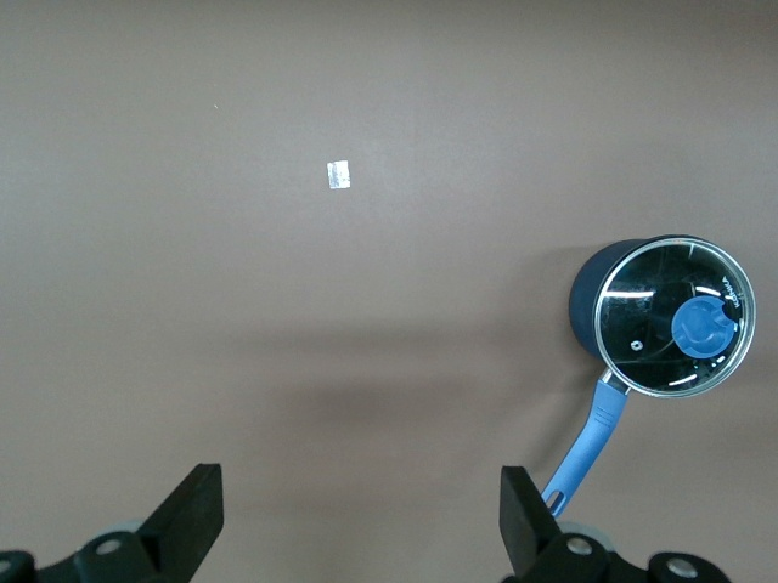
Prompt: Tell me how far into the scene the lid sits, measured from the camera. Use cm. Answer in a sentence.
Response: It's roughly 47.1 cm from the lens.

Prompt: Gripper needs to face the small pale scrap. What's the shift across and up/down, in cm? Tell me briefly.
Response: 5.6 cm to the left and 17.6 cm up.

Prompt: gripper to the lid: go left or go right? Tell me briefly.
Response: From what I can see, right.

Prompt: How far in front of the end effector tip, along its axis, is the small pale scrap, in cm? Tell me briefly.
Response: 40.2 cm more.

